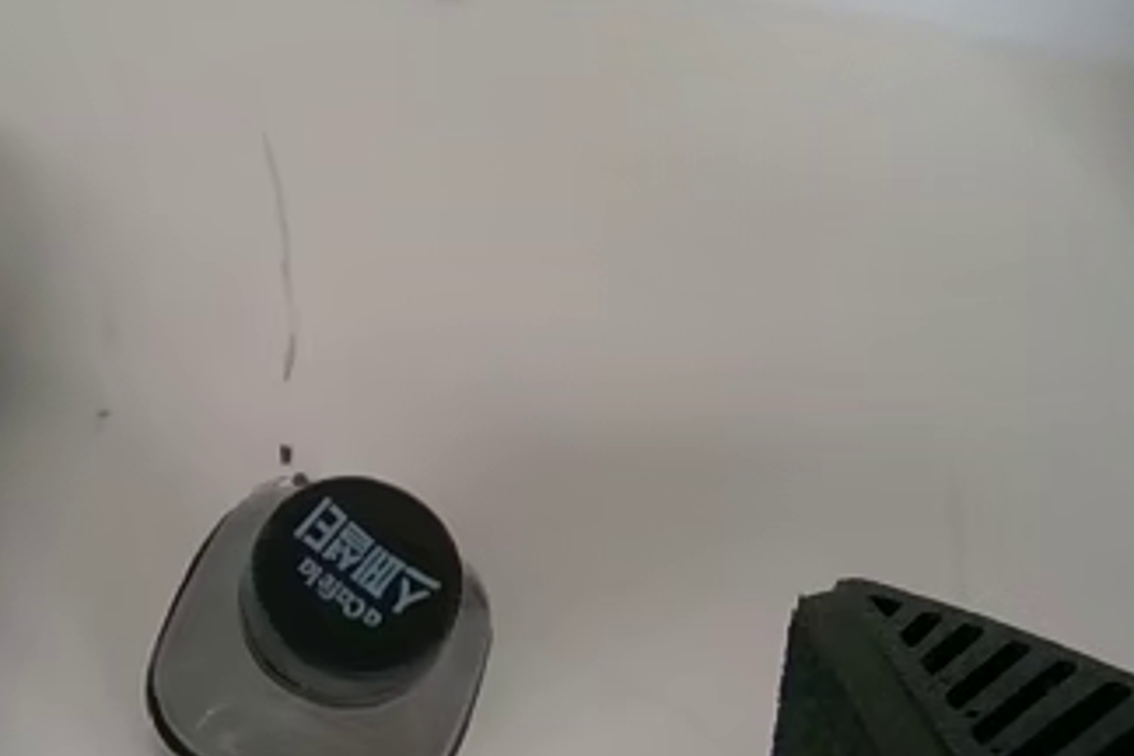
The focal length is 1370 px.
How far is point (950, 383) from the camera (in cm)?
47.9
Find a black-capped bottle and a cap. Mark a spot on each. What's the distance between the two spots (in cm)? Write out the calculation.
Black-capped bottle: pixel (316, 666), depth ≈ 23.3 cm
Cap: pixel (355, 565), depth ≈ 23.9 cm
Gap in the image plane ≈ 1.8 cm
Depth gap = 23.9 - 23.3 = 0.6 cm
Total distance = √(gap in the image plane² + depth gap²) = √(1.8² + 0.6²) = 1.9 cm
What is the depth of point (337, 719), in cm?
24.6
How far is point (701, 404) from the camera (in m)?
0.460
